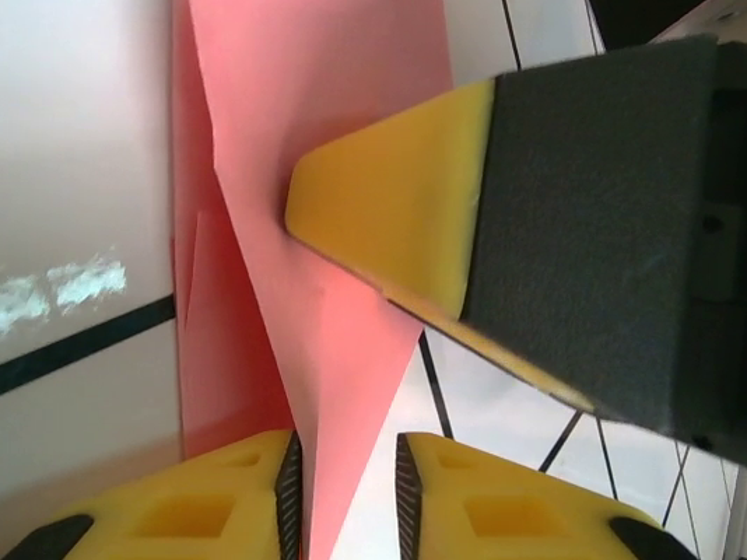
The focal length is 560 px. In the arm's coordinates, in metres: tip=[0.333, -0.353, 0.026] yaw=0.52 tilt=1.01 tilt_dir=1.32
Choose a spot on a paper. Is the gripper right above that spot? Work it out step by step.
Paper: pixel (321, 35)
Going straight down, the gripper lands at: (281, 446)
Offset right in the picture ~ 0.006 m
Offset up in the picture ~ 0.087 m
Picture right, in the arm's axes = (cos(yaw), sin(yaw)) = (cos(0.52), sin(0.52)) = (0.868, 0.497)
Picture up, in the arm's axes = (-sin(yaw), cos(yaw)) = (-0.497, 0.868)
Move = offset right * picture right + offset up * picture up = 0.006 * (0.868, 0.497) + 0.087 * (-0.497, 0.868) = (-0.038, 0.078) m
Target = tip + move = (0.333, -0.353) + (-0.038, 0.078) = (0.295, -0.275) m
Length of the move = sqrt((-0.038)**2 + 0.078**2) = 0.087 m
Lined up (within 0.02 m)? 0.087 >= 0.02, so no
